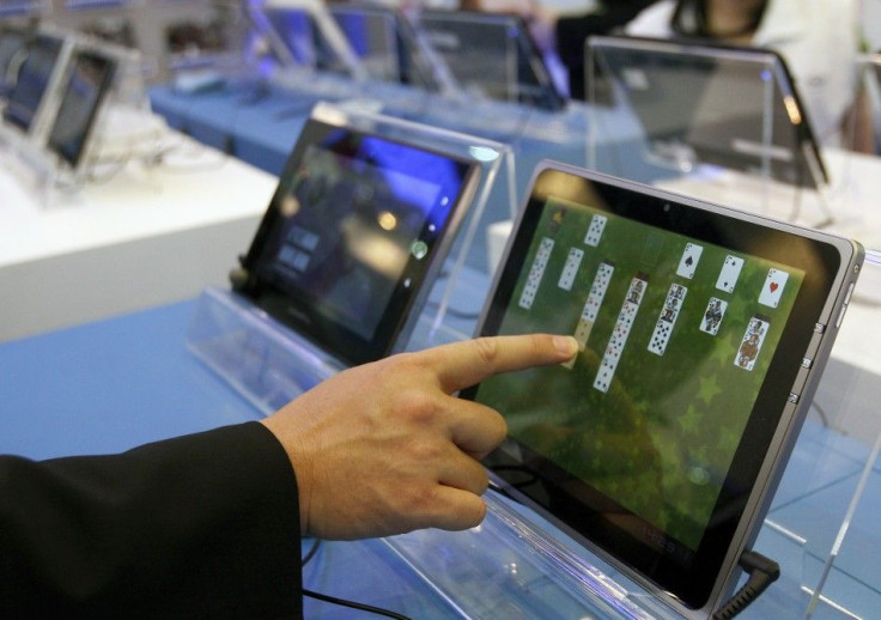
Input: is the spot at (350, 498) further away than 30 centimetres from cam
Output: yes
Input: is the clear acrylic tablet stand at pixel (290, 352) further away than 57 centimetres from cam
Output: yes
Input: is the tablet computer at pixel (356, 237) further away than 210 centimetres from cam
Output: no
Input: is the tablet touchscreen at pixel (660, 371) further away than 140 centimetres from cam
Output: no
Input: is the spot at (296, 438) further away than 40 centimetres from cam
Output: yes
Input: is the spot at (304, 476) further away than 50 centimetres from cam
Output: yes
